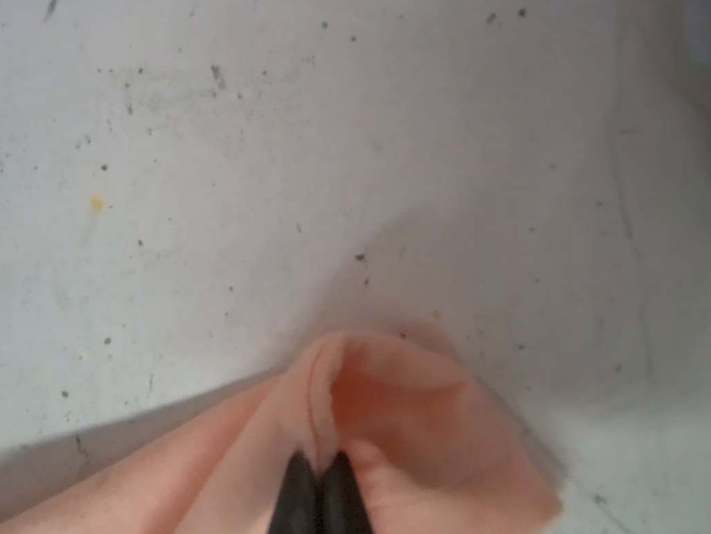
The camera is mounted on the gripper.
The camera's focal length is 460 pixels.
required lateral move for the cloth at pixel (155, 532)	left
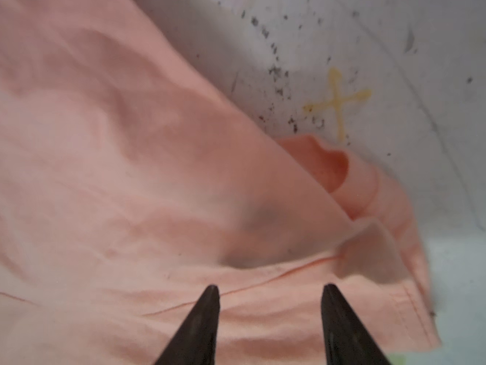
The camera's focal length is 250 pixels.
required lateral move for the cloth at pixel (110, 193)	left
